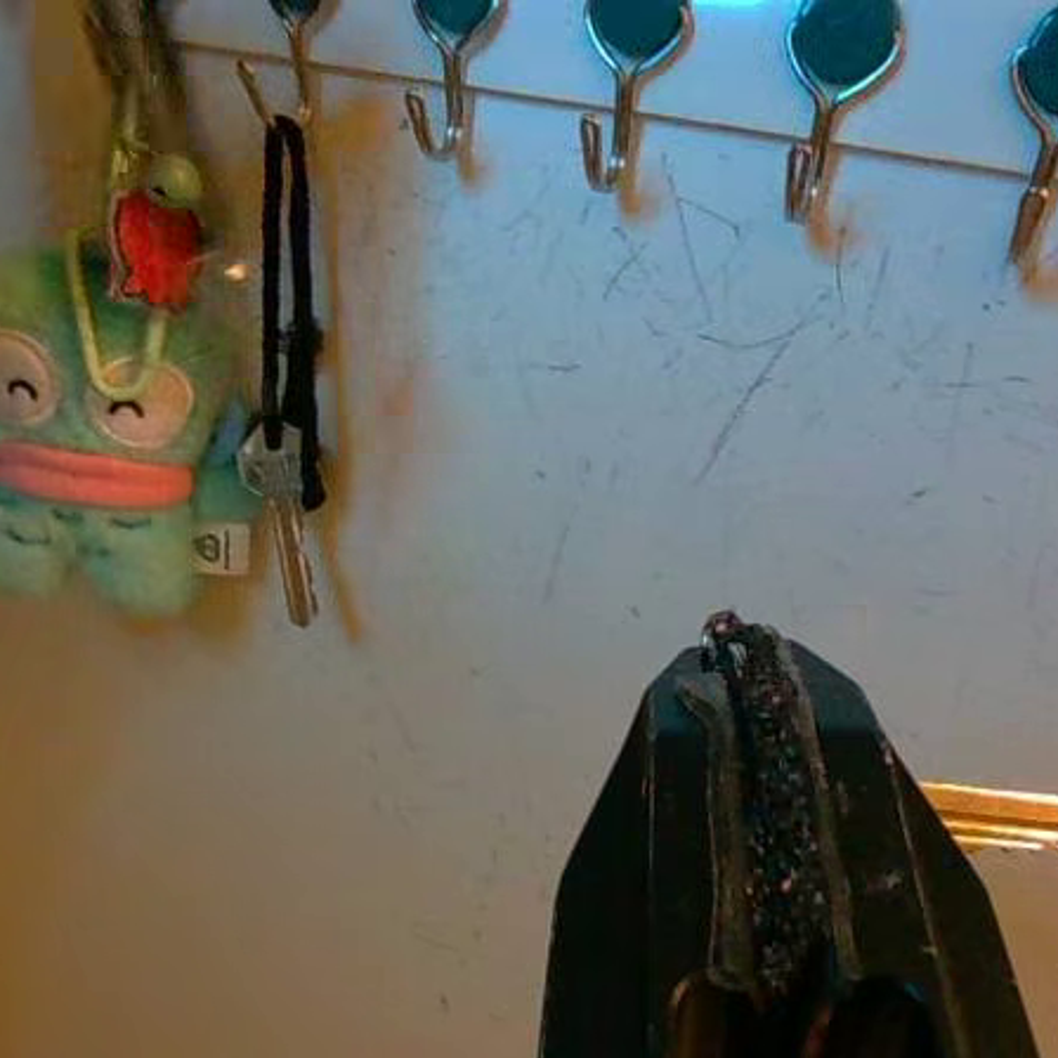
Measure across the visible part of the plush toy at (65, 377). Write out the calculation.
Real size ≈ 8.4 cm
Edge pixels: (48, 252), (94, 586)
Size in pixels = sqrt((94 - 48)^2 + (586 - 252)^2) = 337 px
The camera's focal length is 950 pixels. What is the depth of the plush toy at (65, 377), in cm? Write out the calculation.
Depth = focal length * real size / size in pixels = 950 * 8.4 / 337 = 23.7 cm
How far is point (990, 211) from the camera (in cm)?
17.7
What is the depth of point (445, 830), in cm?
26.6
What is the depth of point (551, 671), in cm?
24.0
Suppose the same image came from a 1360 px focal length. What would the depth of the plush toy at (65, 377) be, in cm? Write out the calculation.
Depth = focal length * real size / size in pixels = 1360 * 8.4 / 337 = 33.9 cm
